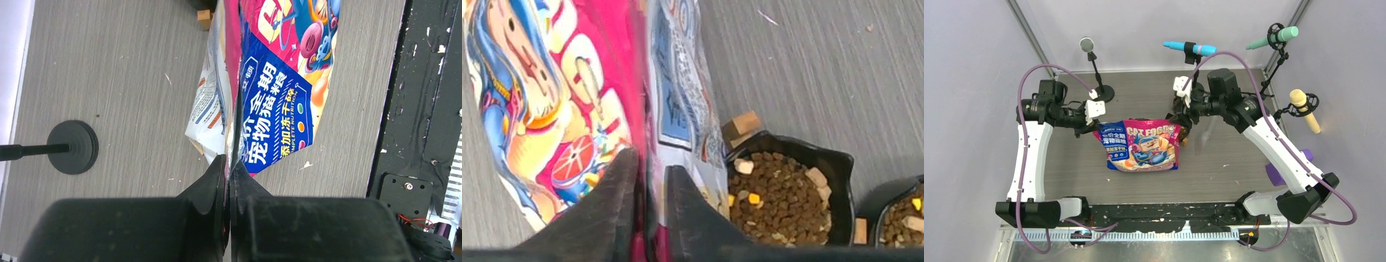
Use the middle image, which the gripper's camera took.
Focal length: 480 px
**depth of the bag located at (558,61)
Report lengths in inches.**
6.6 inches

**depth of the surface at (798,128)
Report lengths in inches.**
18.2 inches

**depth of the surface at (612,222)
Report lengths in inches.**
3.7 inches

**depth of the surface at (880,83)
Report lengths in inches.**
19.2 inches

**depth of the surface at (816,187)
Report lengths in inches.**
16.4 inches

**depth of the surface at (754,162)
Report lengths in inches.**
16.2 inches

